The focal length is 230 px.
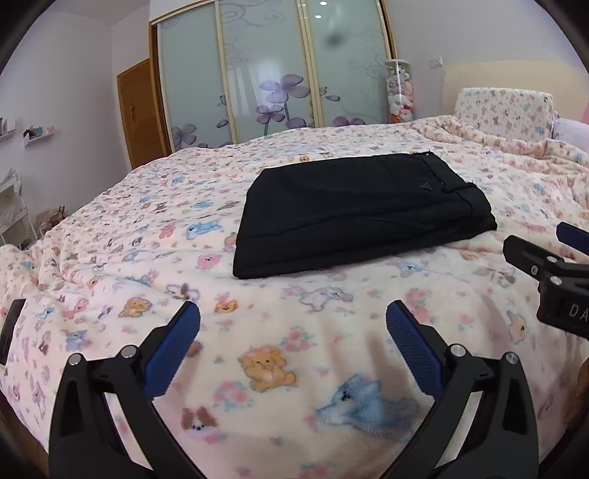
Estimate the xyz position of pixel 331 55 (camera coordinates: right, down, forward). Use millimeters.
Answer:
(370, -1809, 1640)

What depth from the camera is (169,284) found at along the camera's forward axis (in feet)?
0.664

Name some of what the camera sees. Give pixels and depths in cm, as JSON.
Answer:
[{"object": "pants", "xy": [363, 212], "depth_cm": 21.5}]

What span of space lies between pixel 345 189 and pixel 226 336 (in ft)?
0.674

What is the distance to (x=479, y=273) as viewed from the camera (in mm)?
145

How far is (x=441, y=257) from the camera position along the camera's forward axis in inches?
7.57

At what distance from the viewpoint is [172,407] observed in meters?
0.084

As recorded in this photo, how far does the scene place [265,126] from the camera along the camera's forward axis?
2.007 meters

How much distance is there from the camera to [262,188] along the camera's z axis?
0.284 metres

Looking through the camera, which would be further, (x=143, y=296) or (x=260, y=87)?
(x=260, y=87)

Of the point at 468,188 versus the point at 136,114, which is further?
the point at 136,114

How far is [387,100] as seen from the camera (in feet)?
6.096

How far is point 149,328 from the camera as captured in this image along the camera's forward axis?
0.446ft

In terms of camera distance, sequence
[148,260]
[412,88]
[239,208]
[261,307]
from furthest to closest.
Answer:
[412,88] → [239,208] → [148,260] → [261,307]

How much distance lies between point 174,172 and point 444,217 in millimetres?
832

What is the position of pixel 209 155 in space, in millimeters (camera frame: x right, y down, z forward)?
(-382, -387, 923)

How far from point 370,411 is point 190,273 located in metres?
0.199

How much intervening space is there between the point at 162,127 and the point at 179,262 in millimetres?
2449
